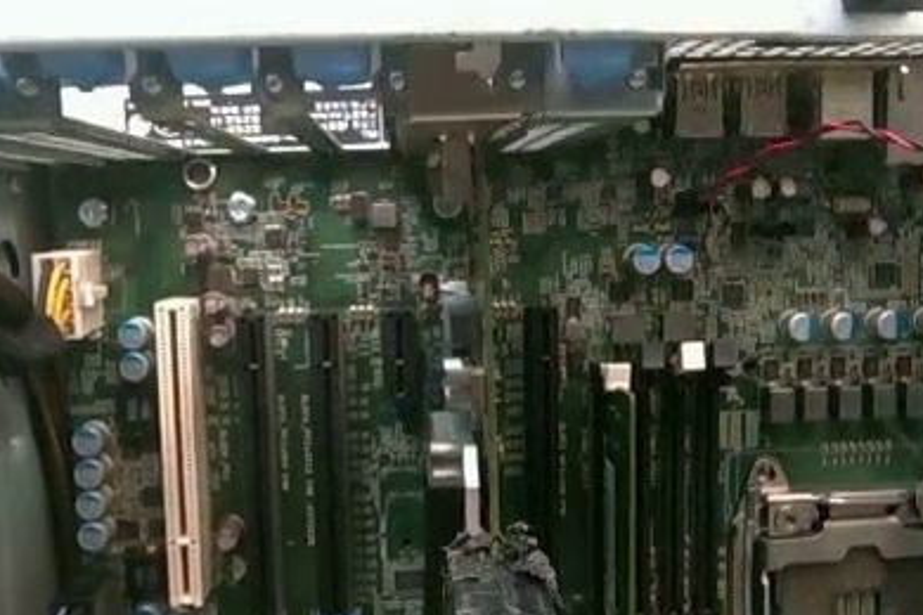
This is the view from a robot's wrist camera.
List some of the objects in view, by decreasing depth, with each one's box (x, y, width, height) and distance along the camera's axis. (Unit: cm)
- black memory slot: [523, 308, 38, 243]; 26.8 cm
- blue capacitor: [663, 241, 33, 36]; 26.4 cm
- blue capacitor: [627, 244, 36, 33]; 26.4 cm
- blue capacitor: [76, 518, 38, 36]; 26.3 cm
- blue capacitor: [73, 487, 38, 36]; 26.2 cm
- blue capacitor: [71, 421, 43, 38]; 26.1 cm
- blue capacitor: [73, 454, 41, 36]; 26.1 cm
- blue capacitor: [118, 352, 36, 31]; 26.0 cm
- blue capacitor: [116, 317, 38, 35]; 26.0 cm
- white PCI slot: [154, 298, 57, 310]; 25.4 cm

